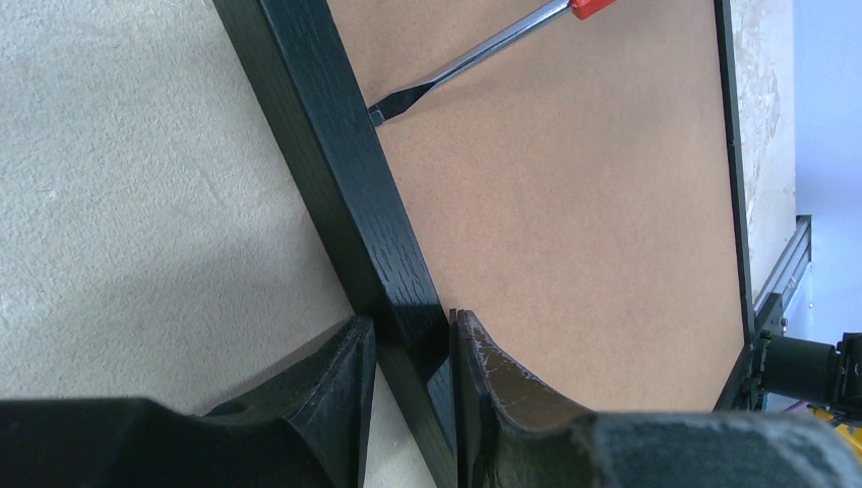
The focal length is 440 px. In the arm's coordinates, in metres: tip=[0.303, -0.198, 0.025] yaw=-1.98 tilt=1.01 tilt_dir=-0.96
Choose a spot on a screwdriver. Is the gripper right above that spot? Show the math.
Screwdriver: pixel (399, 101)
Spot straight below the gripper: (414, 322)
Offset right in the image ~ -0.006 m
Offset up in the image ~ 0.072 m
Image right, in the arm's axes = (cos(yaw), sin(yaw)) = (cos(-1.98), sin(-1.98)) = (-0.398, -0.917)
Image up, in the arm's axes = (-sin(yaw), cos(yaw)) = (0.917, -0.398)
Move = offset right * image right + offset up * image up = -0.006 * (-0.398, -0.917) + 0.072 * (0.917, -0.398) = (0.068, -0.023) m
New position = tip + move = (0.303, -0.198) + (0.068, -0.023) = (0.371, -0.221) m
Distance to move = sqrt(0.068**2 + (-0.023)**2) = 0.072 m
Lined up (within 0.02 m)? 0.072 >= 0.02, so no
